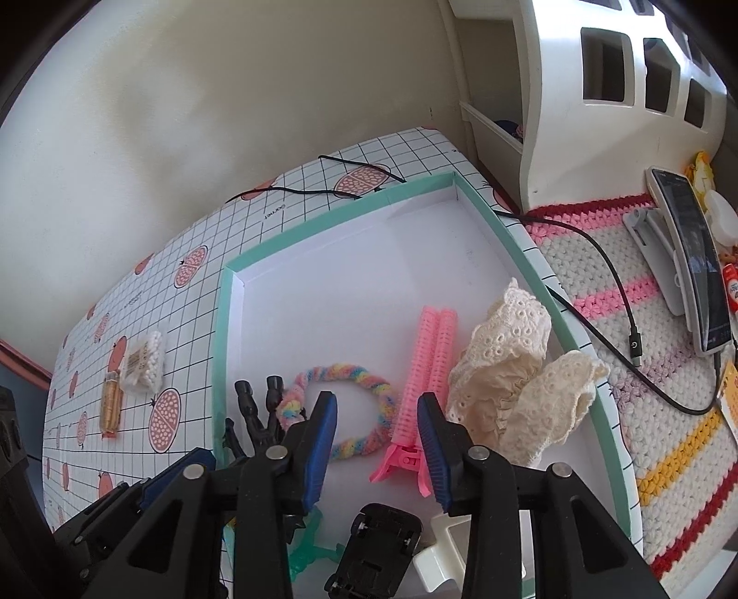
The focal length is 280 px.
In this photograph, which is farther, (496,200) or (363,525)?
(496,200)

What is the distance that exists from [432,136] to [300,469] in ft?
1.302

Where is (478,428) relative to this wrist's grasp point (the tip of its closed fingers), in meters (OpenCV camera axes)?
(0.051, 0.016, 0.001)

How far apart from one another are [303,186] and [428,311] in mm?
272

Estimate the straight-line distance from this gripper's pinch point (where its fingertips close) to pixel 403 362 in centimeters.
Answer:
5.6

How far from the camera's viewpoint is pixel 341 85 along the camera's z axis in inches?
12.69

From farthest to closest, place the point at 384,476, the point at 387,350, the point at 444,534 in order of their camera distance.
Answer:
the point at 387,350
the point at 384,476
the point at 444,534

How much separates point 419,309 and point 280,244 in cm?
14.2

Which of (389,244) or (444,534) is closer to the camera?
(444,534)

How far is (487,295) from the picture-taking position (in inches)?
7.27

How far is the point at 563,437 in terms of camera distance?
0.241 feet

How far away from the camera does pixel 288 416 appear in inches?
6.28

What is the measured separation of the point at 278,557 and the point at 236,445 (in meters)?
0.136

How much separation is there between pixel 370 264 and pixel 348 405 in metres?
0.113

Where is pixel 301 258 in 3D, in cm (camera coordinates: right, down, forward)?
(-6.8, -6.2, 25.3)

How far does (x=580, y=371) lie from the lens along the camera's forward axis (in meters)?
0.082

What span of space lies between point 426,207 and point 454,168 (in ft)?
0.274

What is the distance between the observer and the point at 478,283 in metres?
0.191

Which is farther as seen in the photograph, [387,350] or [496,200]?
[496,200]

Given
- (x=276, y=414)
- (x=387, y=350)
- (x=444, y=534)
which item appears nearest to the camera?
(x=444, y=534)

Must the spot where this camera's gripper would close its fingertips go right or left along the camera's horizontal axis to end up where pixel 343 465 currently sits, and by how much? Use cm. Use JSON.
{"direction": "left", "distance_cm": 2.0}

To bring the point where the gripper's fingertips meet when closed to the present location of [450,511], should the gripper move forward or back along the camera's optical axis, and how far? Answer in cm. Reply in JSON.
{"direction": "back", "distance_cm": 6.5}

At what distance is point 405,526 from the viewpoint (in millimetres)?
114

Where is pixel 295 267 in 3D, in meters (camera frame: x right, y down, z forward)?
(-0.072, -0.053, 0.250)

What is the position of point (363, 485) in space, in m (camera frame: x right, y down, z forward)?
(-0.006, 0.096, 0.151)

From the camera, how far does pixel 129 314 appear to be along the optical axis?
0.350 m

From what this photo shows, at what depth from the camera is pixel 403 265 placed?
21.7 centimetres
